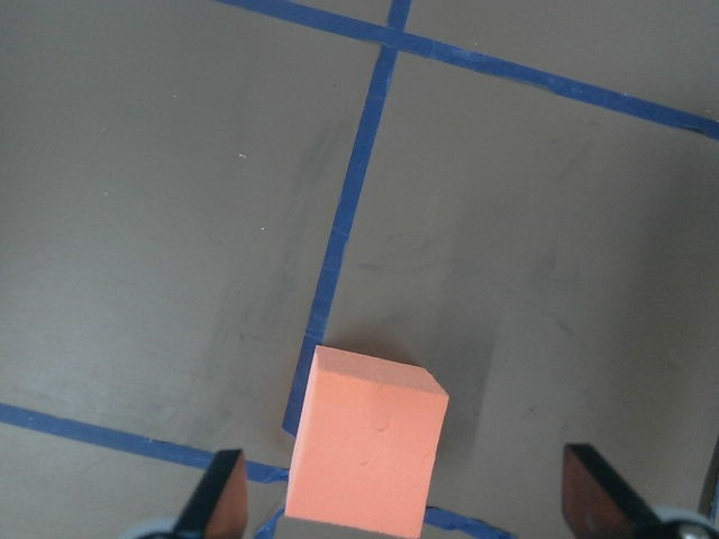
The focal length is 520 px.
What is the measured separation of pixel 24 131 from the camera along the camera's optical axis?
26.5 centimetres

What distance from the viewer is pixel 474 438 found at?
0.283m

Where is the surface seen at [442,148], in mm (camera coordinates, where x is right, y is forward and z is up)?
(43, 276, 65)

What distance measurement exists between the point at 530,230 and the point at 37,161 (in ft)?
0.851

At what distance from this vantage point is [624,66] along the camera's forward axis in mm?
278

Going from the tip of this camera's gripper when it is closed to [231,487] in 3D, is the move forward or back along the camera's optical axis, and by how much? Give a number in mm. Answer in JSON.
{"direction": "back", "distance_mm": 29}

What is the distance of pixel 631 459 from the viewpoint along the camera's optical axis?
0.288m

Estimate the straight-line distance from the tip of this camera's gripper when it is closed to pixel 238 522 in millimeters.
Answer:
51

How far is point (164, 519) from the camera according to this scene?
0.907ft

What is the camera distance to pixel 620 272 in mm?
283

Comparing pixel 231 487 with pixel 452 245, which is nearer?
pixel 231 487

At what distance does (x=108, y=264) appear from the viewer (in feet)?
0.886

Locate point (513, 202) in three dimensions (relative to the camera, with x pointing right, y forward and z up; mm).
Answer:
(82, 279, 37)

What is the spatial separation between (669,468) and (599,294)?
10.6cm

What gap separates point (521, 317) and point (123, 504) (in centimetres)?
23.5

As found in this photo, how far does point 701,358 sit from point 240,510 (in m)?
0.265

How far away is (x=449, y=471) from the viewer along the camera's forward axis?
0.283 meters

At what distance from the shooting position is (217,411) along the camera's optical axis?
276 millimetres

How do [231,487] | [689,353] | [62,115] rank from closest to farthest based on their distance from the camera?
1. [231,487]
2. [62,115]
3. [689,353]

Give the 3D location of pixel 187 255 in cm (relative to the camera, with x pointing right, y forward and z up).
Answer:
(-9.1, 27.2, 0.8)

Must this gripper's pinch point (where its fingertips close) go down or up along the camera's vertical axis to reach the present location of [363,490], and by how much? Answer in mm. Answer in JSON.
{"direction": "down", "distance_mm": 34}

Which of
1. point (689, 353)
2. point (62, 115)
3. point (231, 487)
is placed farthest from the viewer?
point (689, 353)

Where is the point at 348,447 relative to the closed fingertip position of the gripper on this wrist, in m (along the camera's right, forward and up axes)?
(-0.017, 0.058, -0.016)

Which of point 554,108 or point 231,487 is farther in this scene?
point 554,108

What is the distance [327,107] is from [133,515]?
23.9 centimetres

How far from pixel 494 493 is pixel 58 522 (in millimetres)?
233

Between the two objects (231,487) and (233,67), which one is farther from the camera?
(233,67)
